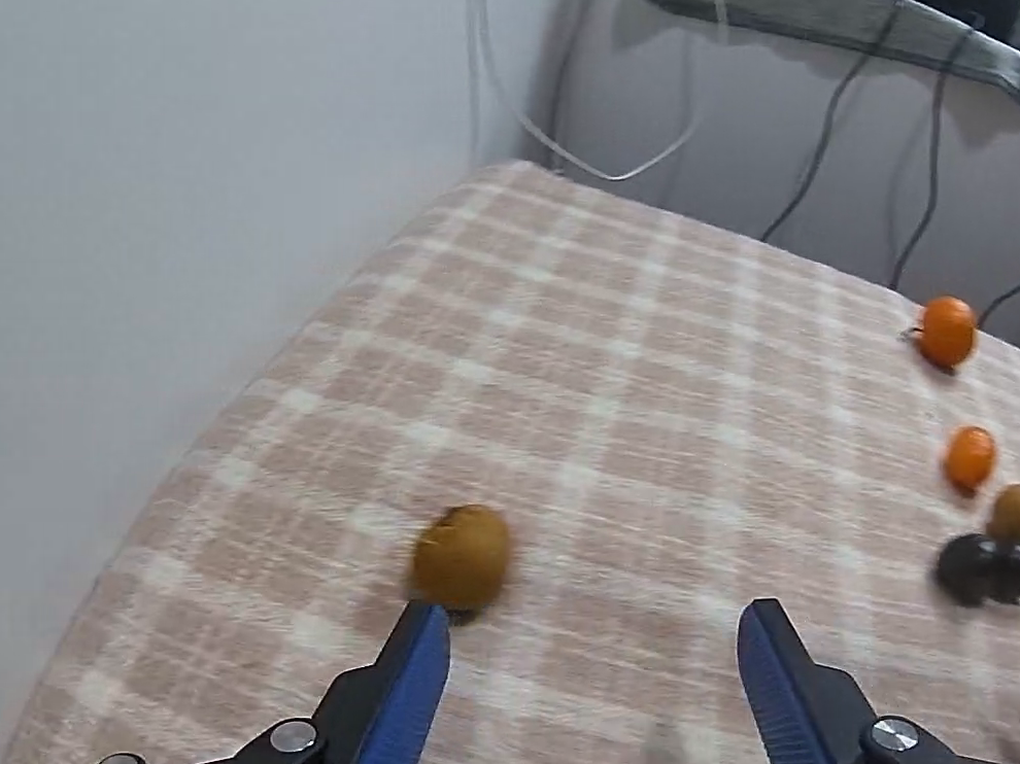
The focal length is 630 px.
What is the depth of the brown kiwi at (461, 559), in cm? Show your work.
Actual size ≈ 2.4 cm
Edges: (414, 544), (507, 575)
Size in pixels = √((507 - 414)² + (575 - 544)²) = 98 px
Distance from the camera = focal length × actual size / size in pixels = 630 × 2.4 / 98 = 15.4 cm
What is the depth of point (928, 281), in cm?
53.1
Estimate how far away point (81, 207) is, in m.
0.101
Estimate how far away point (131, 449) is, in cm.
14.3
